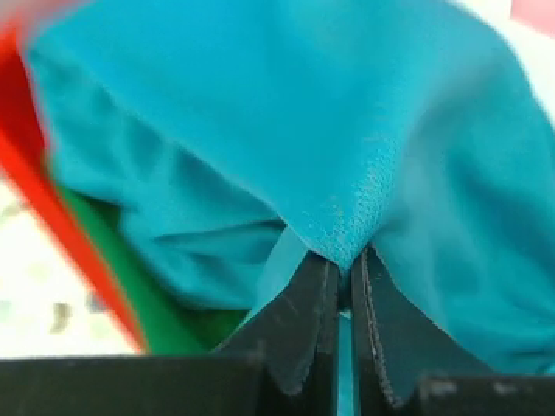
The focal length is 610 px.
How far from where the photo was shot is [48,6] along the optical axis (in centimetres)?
32.4

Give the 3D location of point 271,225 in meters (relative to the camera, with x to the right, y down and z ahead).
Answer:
(-0.002, 0.007, 0.249)

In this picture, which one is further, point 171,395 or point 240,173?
point 240,173

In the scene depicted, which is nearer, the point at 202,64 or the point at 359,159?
the point at 359,159

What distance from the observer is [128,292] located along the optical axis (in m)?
0.278

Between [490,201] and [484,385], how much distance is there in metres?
0.199

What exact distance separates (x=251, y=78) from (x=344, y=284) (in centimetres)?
8.8

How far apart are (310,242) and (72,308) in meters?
0.269

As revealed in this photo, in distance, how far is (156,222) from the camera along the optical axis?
0.264m

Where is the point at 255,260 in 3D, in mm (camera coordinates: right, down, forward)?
(-8, 22, 262)

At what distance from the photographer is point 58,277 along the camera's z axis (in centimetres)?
37.3

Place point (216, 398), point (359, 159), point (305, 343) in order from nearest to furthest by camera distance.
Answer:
1. point (216, 398)
2. point (305, 343)
3. point (359, 159)

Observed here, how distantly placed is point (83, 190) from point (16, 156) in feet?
0.137

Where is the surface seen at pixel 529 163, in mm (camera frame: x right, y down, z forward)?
(92, -16, 213)

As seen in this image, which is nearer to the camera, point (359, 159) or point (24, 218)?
point (359, 159)

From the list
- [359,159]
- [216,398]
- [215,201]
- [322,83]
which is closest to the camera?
[216,398]

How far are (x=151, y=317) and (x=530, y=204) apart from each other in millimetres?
165

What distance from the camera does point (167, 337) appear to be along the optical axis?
0.270 metres

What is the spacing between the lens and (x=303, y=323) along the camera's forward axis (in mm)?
93

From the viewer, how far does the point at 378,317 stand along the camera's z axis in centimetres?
9.4

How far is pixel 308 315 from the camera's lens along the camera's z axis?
0.316ft

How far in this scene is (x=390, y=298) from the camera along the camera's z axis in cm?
10.3

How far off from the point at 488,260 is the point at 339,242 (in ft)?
0.435
